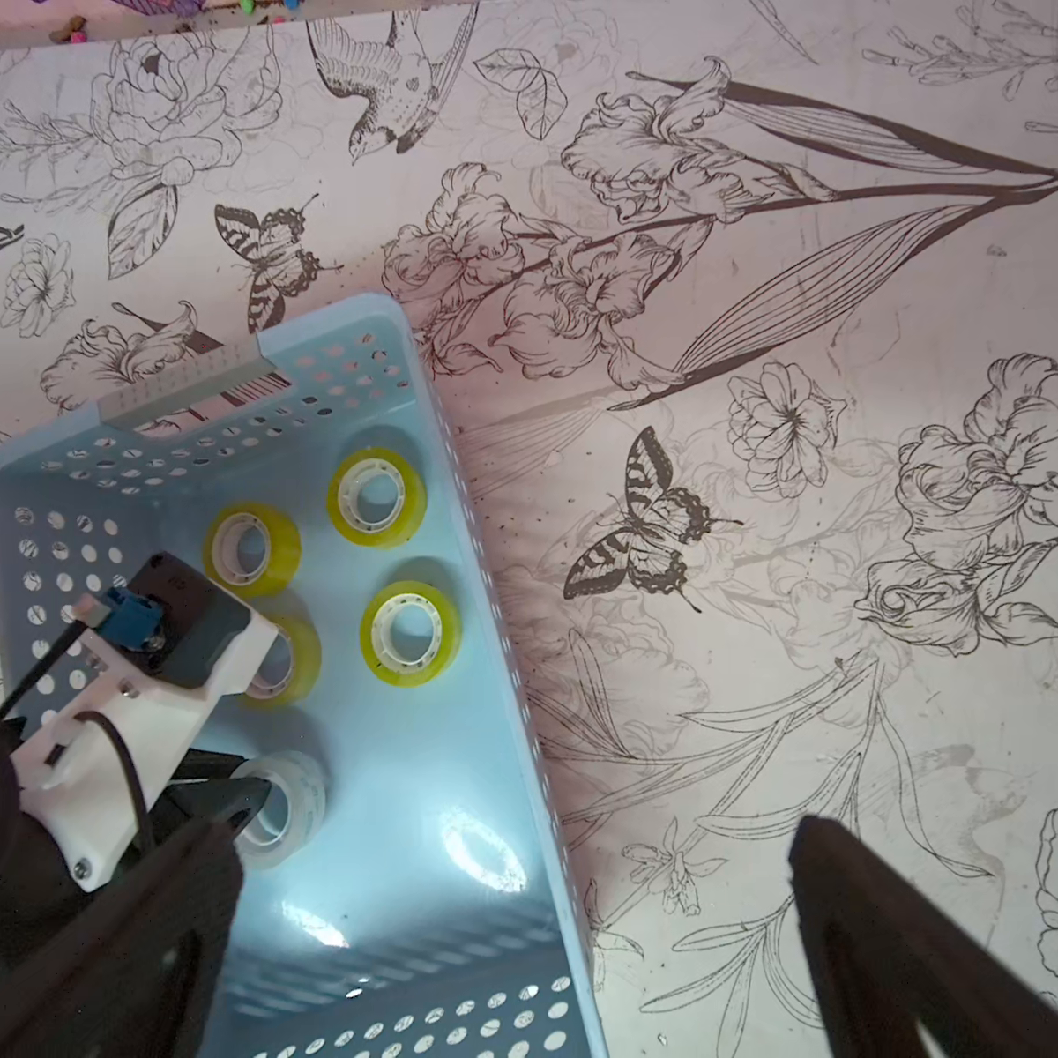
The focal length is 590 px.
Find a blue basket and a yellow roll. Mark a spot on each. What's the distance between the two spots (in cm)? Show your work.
Blue basket: pixel (411, 942), depth: about 29.1 cm
Yellow roll: pixel (376, 465), depth: about 31.2 cm
Gap across the image: about 22.1 cm
Depth gap = 31.2 - 29.1 = 2.1 cm
Distance = sqrt(gap across the image^2 + depth gap^2) = sqrt(22.1^2 + 2.1^2) = 22.2 cm
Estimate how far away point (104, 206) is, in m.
0.39
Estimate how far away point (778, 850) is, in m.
0.27
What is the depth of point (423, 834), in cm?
29.7
